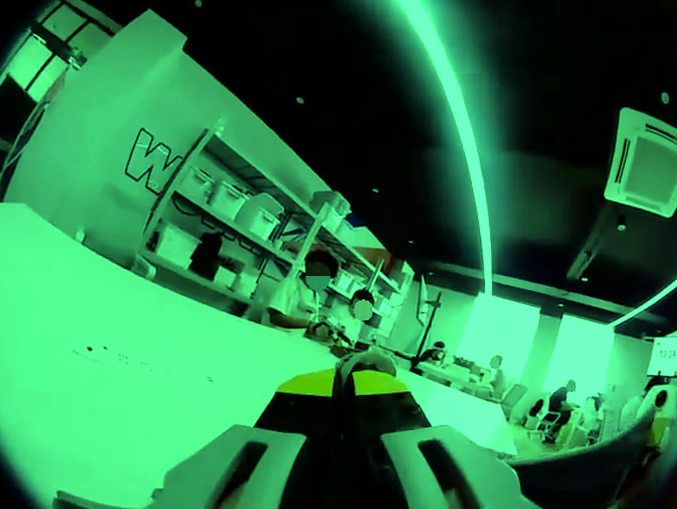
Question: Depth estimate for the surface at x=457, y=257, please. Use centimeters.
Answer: 441 centimetres.

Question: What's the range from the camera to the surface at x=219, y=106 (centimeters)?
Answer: 214 centimetres.

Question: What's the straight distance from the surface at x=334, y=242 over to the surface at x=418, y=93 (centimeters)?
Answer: 213 centimetres.

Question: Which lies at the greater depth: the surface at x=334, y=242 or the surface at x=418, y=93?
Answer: The surface at x=334, y=242.

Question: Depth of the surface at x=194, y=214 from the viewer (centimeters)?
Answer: 228 centimetres.

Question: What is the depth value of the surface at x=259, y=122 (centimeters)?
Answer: 259 centimetres.

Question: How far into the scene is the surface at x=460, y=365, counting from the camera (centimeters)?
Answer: 302 centimetres.

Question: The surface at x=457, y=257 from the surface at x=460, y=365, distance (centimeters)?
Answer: 215 centimetres.

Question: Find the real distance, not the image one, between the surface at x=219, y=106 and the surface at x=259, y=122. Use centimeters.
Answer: 58 centimetres.

